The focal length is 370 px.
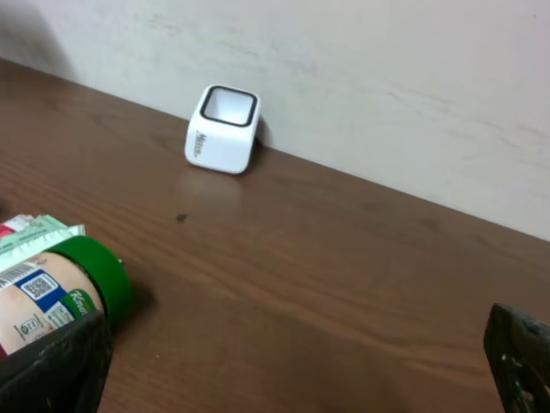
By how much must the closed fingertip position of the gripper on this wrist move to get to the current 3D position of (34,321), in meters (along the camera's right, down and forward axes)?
(-0.133, 0.027, 0.109)

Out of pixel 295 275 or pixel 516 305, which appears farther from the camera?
pixel 516 305

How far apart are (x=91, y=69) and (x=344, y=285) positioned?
22.15 inches

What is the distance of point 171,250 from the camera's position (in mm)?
359

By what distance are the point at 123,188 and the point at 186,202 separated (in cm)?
7.2

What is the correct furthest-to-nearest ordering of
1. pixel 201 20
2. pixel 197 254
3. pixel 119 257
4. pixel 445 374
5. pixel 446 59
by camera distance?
pixel 201 20
pixel 446 59
pixel 197 254
pixel 119 257
pixel 445 374

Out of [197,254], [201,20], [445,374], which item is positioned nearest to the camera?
[445,374]

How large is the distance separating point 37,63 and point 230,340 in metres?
0.642

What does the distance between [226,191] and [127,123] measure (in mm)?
220

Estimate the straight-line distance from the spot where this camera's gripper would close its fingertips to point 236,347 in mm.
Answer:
205

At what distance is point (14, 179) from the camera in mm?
400

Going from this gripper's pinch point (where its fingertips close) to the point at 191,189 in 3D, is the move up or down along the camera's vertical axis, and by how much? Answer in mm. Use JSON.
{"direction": "up", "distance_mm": 55}

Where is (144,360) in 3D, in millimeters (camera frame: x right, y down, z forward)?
(-90, 107, 260)

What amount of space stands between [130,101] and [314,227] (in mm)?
416

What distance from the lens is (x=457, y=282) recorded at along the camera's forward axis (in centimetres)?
41.4

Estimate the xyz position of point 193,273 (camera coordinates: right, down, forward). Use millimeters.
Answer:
(-74, 61, 340)

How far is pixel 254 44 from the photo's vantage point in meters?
0.549

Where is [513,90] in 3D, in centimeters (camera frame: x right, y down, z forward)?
(32.3, -15.7, 48.4)

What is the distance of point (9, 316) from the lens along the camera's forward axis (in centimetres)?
19.8

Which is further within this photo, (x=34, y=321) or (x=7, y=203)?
(x=7, y=203)

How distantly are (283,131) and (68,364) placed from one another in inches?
21.38

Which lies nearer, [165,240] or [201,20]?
[165,240]

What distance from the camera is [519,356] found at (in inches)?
3.10

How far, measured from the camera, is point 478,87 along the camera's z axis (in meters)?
0.495

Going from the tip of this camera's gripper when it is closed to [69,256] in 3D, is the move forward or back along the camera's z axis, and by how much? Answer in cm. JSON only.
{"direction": "forward", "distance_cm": 14.6}

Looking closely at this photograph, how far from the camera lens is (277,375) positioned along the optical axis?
0.270m

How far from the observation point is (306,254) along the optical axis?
0.399 metres
